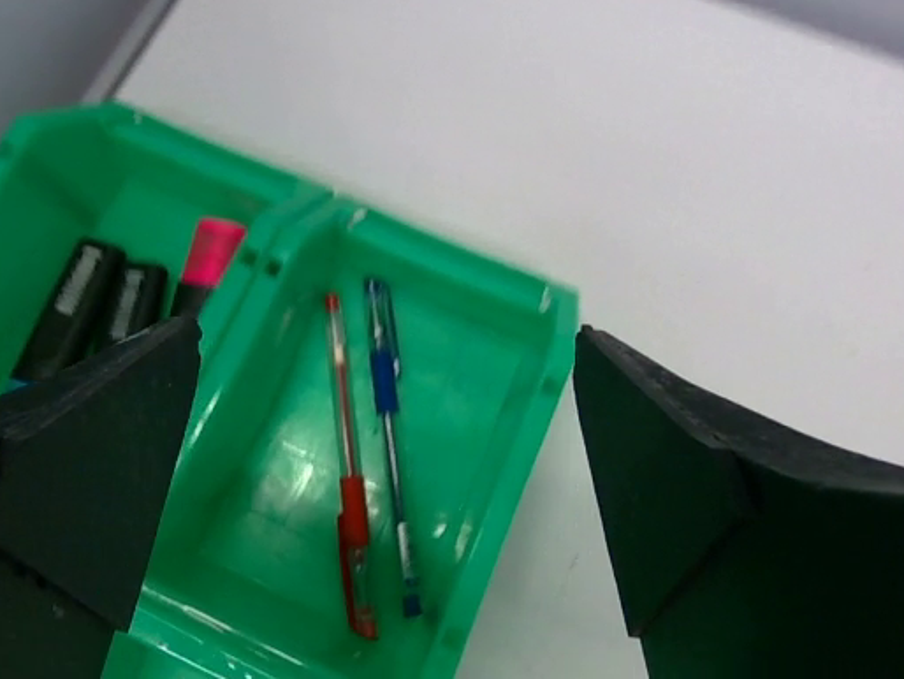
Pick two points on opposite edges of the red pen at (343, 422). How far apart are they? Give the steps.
Actual span ≈ 14.6 cm
Edge pixels: (333, 294), (361, 636)
Apparent span = √((361 − 333)² + (636 − 294)²) = 343 px
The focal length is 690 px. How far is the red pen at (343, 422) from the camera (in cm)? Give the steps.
Depth = focal length × actual span / apparent span = 690 × 14.6 / 343 = 29.4 cm
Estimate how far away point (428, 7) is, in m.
0.395
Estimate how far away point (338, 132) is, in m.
0.368
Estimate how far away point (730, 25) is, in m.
0.394
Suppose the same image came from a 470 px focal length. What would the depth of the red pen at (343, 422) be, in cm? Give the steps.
Depth = focal length × actual span / apparent span = 470 × 14.6 / 343 = 20.0 cm
